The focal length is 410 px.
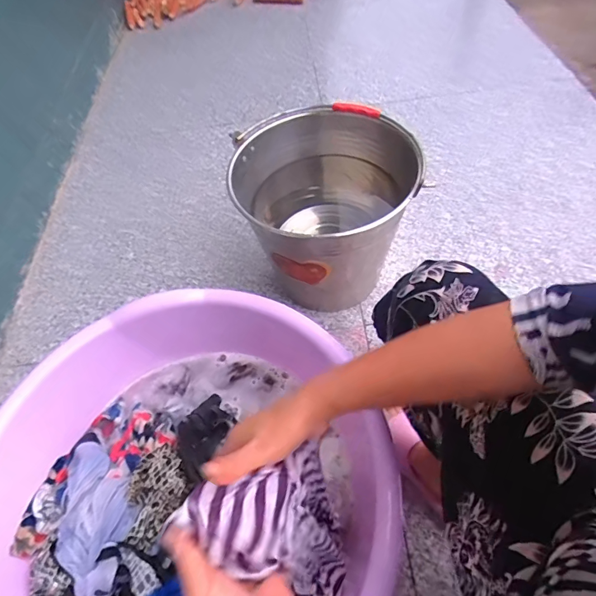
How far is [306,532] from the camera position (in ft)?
1.255

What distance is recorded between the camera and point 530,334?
29.6cm

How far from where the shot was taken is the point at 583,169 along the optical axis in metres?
0.999

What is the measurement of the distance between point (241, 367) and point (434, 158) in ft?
2.483

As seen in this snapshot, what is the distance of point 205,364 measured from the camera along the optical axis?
29.38 inches

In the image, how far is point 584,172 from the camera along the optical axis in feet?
3.269

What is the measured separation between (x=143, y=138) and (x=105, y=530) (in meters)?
1.081

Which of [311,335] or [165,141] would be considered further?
[165,141]

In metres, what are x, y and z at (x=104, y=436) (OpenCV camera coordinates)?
(-0.323, 0.232, 0.686)

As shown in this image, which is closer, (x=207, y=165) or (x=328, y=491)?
(x=328, y=491)

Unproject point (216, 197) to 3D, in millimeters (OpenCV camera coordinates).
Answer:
(-216, -265, 1081)

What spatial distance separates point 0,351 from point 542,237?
1.206m

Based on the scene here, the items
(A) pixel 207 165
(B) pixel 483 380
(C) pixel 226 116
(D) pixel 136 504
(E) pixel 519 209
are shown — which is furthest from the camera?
(C) pixel 226 116

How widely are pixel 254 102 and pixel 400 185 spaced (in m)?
0.702

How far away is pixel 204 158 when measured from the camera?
1178 mm

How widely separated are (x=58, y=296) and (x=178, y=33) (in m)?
1.245

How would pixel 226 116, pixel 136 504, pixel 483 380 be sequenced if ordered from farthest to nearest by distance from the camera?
1. pixel 226 116
2. pixel 136 504
3. pixel 483 380

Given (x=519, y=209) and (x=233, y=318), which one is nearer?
(x=233, y=318)

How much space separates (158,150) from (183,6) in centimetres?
85.9

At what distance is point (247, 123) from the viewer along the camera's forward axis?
1267 millimetres

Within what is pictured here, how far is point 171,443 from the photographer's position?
0.657 meters

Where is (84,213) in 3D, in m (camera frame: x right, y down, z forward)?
(-0.568, -0.224, 1.091)

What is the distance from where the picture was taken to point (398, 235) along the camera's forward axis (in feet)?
3.153
